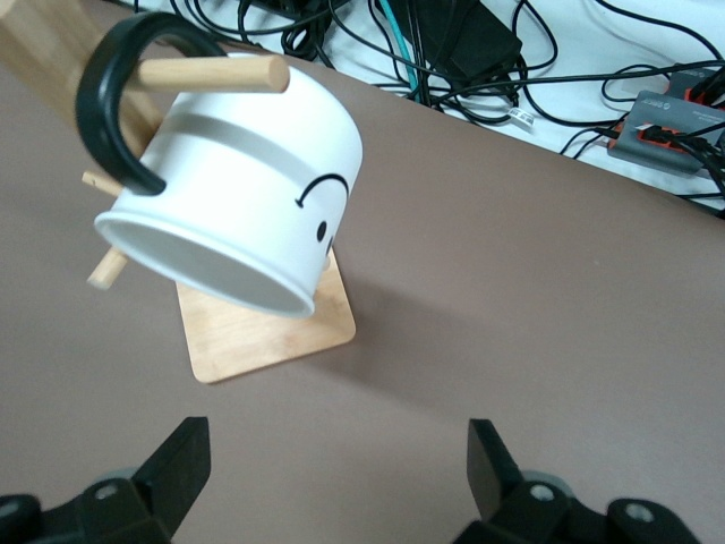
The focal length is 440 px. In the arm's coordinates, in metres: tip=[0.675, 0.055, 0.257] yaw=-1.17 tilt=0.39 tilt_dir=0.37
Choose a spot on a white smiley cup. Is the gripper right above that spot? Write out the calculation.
White smiley cup: at (232, 201)
Going straight down, the gripper lands at: (354, 426)
Offset right in the image ≈ -0.035 m
Offset up in the image ≈ 0.082 m
Image right, in the arm's axes = (cos(yaw), sin(yaw)) = (cos(-1.17), sin(-1.17)) = (0.390, -0.921)
Image up, in the arm's axes = (-sin(yaw), cos(yaw)) = (0.921, 0.390)
Move = offset right × image right + offset up × image up = -0.035 × (0.390, -0.921) + 0.082 × (0.921, 0.390) = (0.062, 0.064) m
Goal = tip + move = (0.675, 0.055) + (0.062, 0.064) = (0.737, 0.119) m
Distance to move = √(0.062² + 0.064²) = 0.089 m
Lined up (within 0.02 m)? 0.089 ≥ 0.02, so no
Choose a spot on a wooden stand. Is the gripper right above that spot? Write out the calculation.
Wooden stand: at (49, 36)
Going straight down, the gripper lands at: (354, 426)
Offset right in the image ≈ -0.084 m
Offset up in the image ≈ 0.120 m
Image right, in the arm's axes = (cos(yaw), sin(yaw)) = (cos(-1.17), sin(-1.17)) = (0.390, -0.921)
Image up, in the arm's axes = (-sin(yaw), cos(yaw)) = (0.921, 0.390)
Move = offset right × image right + offset up × image up = -0.084 × (0.390, -0.921) + 0.120 × (0.921, 0.390) = (0.078, 0.124) m
Goal = tip + move = (0.675, 0.055) + (0.078, 0.124) = (0.753, 0.179) m
Distance to move = √(0.078² + 0.124²) = 0.146 m
Lined up (within 0.02 m)? 0.146 ≥ 0.02, so no
